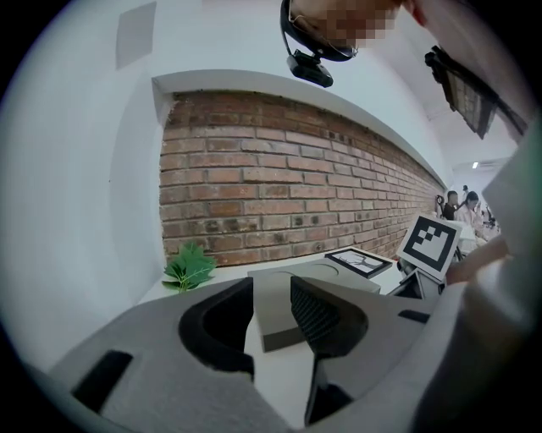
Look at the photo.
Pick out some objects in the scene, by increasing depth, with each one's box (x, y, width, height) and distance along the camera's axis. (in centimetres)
1. light gray box: [248, 259, 132, 93]; 13.6 cm
2. green leaf plant: [162, 243, 54, 50]; 28.4 cm
3. black framed picture: [325, 249, 68, 30]; 34.3 cm

